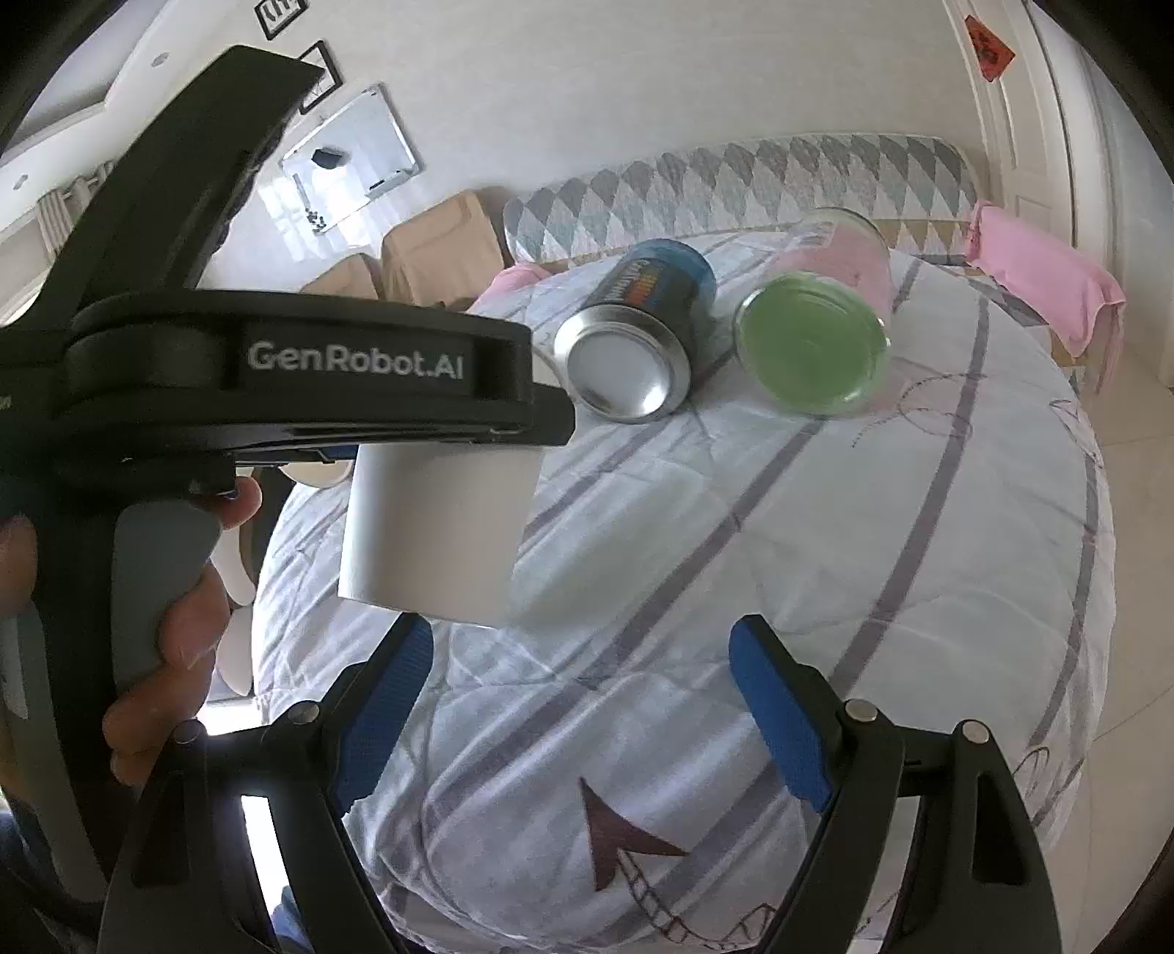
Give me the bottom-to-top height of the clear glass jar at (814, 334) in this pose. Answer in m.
About 0.062 m.
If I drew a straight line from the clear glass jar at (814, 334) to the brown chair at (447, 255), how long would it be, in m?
About 1.549 m.
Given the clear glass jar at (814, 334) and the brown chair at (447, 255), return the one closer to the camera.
The clear glass jar.
